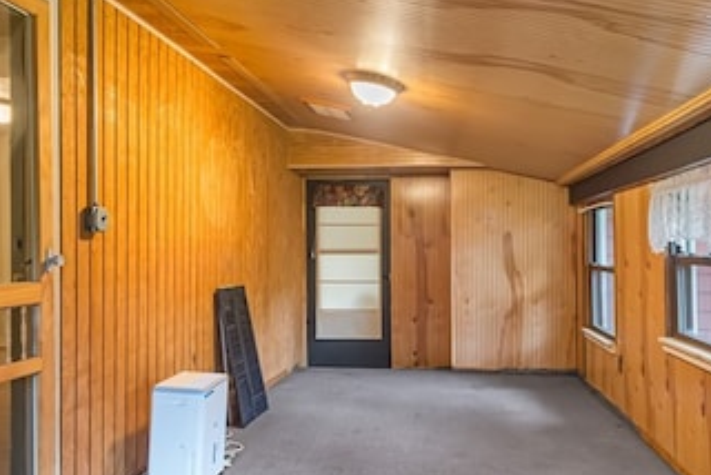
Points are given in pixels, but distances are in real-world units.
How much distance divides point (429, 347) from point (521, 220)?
1.69 m

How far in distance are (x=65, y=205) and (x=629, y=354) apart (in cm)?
365

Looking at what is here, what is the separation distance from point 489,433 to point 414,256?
255cm

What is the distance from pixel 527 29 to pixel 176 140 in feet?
7.80

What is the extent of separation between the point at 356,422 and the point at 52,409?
2.20 metres

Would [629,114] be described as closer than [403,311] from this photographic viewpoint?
Yes

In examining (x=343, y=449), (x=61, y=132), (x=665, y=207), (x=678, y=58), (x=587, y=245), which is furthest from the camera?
(x=587, y=245)

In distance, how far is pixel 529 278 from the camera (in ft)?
18.2

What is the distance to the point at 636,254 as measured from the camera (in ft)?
12.1

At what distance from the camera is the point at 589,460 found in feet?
10.5

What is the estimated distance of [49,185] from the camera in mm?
2467

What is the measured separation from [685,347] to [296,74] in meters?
2.90

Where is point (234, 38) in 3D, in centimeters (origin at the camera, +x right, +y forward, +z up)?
(-64, 321, 111)

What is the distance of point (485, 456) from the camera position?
3.34 m

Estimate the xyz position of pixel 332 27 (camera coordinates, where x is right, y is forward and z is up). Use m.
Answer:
(-0.08, 2.58, 0.96)

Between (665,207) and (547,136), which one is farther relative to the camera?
(547,136)

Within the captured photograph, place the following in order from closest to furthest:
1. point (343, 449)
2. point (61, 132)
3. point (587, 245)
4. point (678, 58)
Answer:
1. point (678, 58)
2. point (61, 132)
3. point (343, 449)
4. point (587, 245)

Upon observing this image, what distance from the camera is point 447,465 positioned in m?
3.23

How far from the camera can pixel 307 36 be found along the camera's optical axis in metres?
2.83

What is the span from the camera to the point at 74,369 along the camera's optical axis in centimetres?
261

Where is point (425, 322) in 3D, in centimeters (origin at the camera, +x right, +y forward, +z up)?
(82, 595, -94)

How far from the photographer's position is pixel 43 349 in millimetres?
2432

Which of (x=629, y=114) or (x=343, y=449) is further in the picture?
(x=343, y=449)
